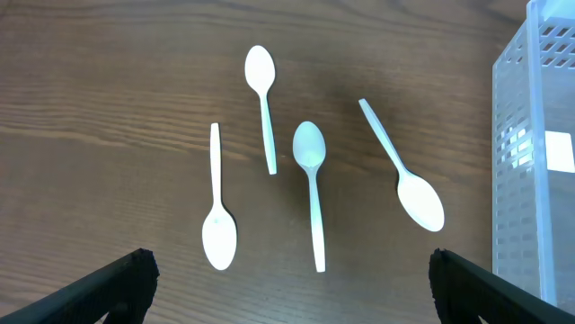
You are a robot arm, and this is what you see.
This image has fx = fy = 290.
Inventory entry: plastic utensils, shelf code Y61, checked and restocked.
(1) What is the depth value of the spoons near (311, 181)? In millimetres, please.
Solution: 325 millimetres
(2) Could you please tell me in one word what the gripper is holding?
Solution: Nothing
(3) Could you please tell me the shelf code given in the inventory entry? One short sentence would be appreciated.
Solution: The shelf code is Y61.
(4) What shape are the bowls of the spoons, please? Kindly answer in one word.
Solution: Oval
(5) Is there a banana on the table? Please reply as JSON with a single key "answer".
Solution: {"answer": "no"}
